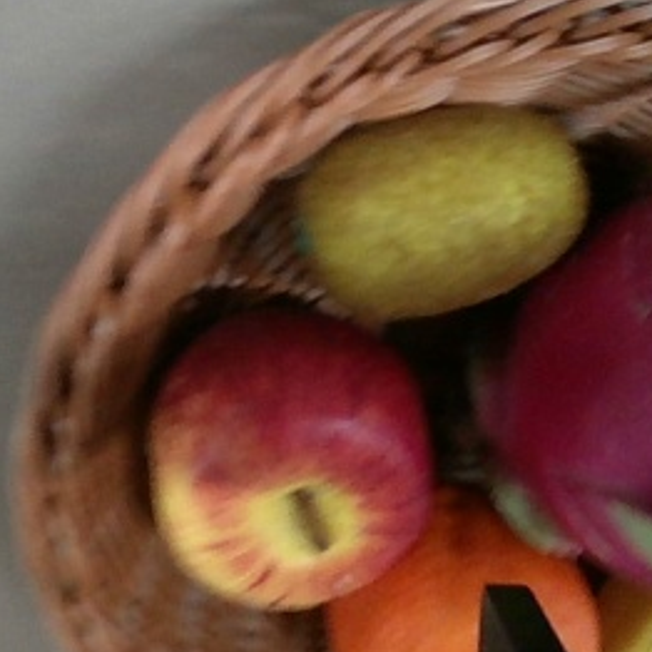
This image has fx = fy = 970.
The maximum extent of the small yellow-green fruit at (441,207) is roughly 0.066 meters.
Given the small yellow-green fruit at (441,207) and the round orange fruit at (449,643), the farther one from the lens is the round orange fruit.
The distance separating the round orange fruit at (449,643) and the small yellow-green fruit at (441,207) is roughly 0.114 meters.
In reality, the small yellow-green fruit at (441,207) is 0.044 meters wide.
